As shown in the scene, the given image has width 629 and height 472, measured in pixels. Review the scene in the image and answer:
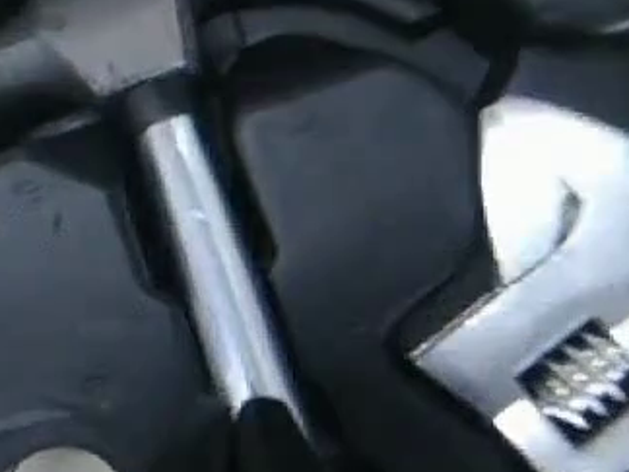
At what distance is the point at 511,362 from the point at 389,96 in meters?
0.045

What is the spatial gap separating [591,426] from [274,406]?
0.061m

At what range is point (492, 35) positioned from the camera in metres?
0.158

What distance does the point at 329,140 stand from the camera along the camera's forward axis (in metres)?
0.153

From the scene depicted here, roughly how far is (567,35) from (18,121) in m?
0.088

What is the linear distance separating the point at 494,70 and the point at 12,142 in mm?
79

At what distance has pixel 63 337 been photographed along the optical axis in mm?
144

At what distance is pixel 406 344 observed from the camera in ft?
0.502

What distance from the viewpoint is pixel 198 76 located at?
0.151 meters

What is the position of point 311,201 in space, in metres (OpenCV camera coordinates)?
(0.000, -0.006, 0.152)

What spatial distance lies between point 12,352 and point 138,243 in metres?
0.026

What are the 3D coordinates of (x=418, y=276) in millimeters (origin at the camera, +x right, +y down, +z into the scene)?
(16, 6, 153)

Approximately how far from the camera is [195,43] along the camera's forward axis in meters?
0.150

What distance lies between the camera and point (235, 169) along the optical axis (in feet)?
0.500

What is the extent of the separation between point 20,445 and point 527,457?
7.8 cm

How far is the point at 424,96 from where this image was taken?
154mm

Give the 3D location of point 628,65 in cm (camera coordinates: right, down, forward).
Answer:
(4.9, -2.7, 15.7)

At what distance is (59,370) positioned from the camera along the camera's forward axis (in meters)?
0.144
